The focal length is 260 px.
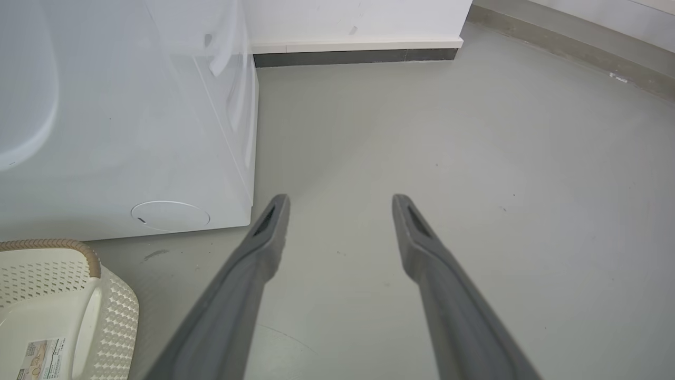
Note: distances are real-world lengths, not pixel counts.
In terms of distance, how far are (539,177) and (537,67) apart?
56.9cm

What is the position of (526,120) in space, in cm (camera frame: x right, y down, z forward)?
(56.2, -20.1, 75.5)

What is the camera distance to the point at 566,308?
0.455 m

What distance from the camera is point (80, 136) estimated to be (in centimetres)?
27.0

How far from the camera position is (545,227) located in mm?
551

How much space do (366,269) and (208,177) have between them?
315 mm

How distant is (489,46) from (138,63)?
1.195 metres

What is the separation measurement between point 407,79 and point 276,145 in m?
0.496

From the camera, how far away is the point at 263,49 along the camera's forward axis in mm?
823

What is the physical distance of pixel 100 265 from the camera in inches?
12.67

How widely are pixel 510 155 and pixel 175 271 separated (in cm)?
81.1

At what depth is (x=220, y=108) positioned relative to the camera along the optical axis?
0.365m

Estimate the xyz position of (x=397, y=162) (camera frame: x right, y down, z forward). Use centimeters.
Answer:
(15.0, -6.2, 64.2)

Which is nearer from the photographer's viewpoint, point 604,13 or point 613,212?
point 613,212

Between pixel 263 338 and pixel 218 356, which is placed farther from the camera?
pixel 263 338

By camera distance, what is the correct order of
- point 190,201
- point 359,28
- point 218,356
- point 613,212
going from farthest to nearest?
point 359,28 → point 613,212 → point 190,201 → point 218,356

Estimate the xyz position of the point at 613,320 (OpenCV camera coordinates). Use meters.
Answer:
(0.505, 0.243, 0.443)

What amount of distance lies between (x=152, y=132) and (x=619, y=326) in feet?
2.617

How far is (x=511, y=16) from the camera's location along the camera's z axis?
1044 mm

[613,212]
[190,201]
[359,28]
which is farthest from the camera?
[359,28]

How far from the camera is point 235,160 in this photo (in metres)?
0.424

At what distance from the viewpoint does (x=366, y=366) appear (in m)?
0.396

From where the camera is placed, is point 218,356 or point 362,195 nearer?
point 218,356
